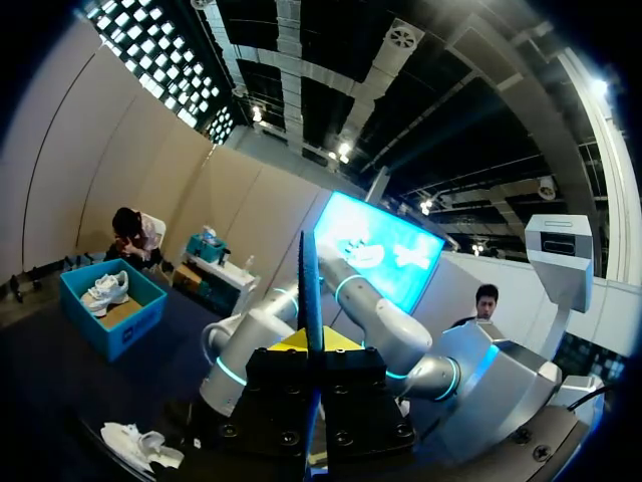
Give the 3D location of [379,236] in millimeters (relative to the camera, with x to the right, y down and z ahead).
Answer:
(485, -76, 1652)

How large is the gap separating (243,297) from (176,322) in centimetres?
116.2

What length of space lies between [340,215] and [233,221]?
1.339m

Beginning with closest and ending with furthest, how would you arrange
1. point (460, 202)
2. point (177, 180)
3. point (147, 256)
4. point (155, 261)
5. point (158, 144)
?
point (147, 256) → point (155, 261) → point (158, 144) → point (177, 180) → point (460, 202)

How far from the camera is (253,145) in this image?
8.035 m

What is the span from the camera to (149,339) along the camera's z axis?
0.533m

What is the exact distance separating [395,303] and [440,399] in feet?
3.976

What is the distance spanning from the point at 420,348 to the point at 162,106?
2.812 m

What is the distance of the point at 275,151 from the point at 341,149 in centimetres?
281.6

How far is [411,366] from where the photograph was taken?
328 mm

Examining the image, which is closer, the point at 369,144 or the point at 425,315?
the point at 425,315

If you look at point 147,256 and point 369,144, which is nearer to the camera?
point 147,256

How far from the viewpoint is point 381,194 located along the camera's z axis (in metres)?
7.229

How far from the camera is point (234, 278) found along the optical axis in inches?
70.46

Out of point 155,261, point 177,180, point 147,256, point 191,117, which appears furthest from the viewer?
point 191,117

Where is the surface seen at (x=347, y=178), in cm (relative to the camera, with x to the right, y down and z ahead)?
(115.7, -274.4, 826.2)

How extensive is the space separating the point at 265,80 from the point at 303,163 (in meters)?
3.776

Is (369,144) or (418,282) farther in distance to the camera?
(369,144)

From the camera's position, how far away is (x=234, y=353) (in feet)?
0.882

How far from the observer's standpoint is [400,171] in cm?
676.1

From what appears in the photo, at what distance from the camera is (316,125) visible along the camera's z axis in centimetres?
657.5

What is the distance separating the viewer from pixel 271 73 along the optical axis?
15.411 feet

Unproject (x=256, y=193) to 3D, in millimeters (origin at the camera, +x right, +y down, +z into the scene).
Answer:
(-738, -619, 2371)
